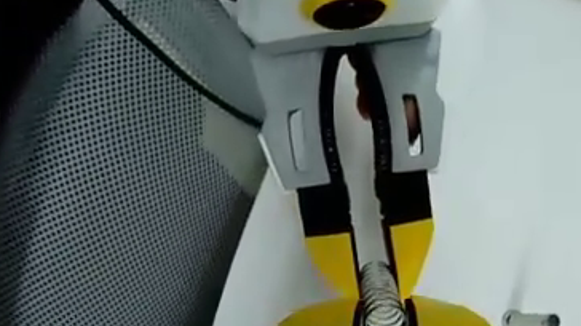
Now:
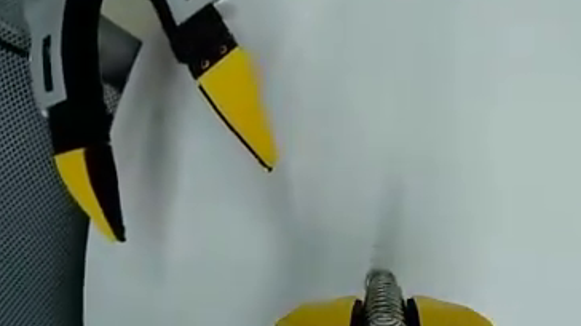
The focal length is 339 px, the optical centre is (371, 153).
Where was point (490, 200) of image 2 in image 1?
[576, 258]
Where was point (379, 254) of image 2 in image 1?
[508, 294]
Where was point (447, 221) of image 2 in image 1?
[550, 271]
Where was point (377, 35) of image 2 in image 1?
[504, 132]
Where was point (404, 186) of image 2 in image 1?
[525, 246]
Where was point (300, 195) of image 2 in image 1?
[455, 250]
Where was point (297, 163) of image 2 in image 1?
[453, 225]
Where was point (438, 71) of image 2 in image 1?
[544, 164]
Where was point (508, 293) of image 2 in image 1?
out of view
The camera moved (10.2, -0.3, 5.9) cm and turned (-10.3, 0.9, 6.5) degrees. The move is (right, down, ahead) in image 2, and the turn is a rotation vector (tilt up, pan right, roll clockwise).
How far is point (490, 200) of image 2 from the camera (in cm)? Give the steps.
Match in image 1: (576, 258)
Lens distortion: too large to triangulate
Depth ≈ 18.7 cm
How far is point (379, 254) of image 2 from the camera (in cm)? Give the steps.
Match in image 1: (508, 294)
Lens distortion: too large to triangulate
Depth ≈ 17.8 cm
